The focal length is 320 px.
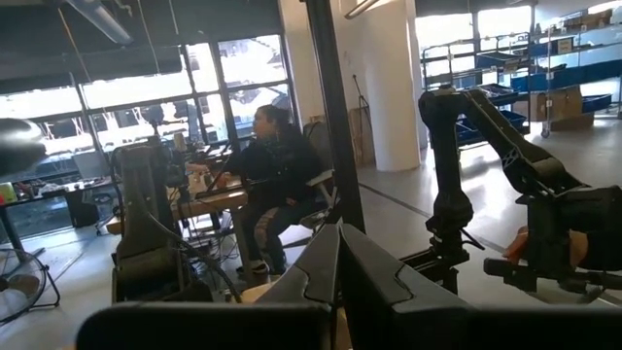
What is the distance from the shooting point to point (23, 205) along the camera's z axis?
373.8 centimetres

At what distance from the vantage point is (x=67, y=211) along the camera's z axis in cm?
395.6

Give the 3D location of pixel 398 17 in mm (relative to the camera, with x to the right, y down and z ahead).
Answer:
(1159, -2172, 4220)

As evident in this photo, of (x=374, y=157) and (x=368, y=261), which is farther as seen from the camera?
(x=374, y=157)

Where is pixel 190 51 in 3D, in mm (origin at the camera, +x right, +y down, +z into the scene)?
(-1534, -1582, 3900)

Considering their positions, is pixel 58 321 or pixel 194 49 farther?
pixel 194 49

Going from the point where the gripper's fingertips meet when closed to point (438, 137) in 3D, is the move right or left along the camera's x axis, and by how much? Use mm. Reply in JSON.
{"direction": "right", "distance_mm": 260}

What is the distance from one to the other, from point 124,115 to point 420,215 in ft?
11.791

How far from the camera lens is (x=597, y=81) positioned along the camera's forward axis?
4738 millimetres

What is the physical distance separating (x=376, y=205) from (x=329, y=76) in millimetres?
3078

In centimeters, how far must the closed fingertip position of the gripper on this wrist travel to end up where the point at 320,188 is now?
209.2

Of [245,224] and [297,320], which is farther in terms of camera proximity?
[245,224]

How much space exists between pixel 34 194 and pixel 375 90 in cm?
451.1

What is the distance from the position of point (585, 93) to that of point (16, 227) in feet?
26.984

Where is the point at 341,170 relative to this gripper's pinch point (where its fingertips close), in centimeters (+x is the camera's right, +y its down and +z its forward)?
(4.6, -3.4, 51.7)

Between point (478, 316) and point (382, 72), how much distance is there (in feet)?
15.842

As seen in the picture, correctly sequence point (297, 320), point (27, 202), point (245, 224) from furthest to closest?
point (27, 202)
point (245, 224)
point (297, 320)

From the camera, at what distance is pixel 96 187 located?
12.402 feet

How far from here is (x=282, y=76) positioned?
4.496m

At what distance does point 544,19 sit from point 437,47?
1.720 m

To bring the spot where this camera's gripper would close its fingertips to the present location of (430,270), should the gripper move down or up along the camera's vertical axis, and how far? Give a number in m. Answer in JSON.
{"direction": "down", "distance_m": 0.198}

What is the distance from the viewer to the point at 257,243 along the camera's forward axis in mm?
2111

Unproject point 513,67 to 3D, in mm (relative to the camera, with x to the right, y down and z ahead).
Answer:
(3111, -1712, 4832)

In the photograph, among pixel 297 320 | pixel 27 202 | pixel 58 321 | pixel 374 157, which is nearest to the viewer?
pixel 297 320

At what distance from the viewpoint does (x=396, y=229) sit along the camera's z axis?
9.526ft

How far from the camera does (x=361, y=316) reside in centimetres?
7.6

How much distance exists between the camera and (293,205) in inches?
84.95
